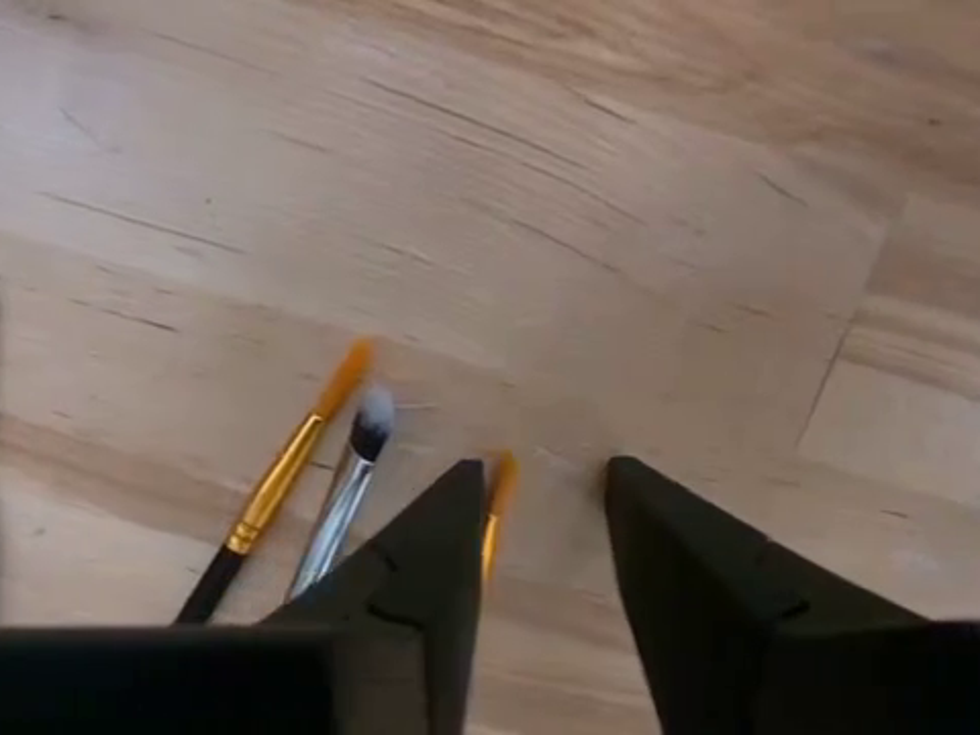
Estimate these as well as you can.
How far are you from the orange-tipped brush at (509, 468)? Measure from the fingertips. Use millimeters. 9 mm
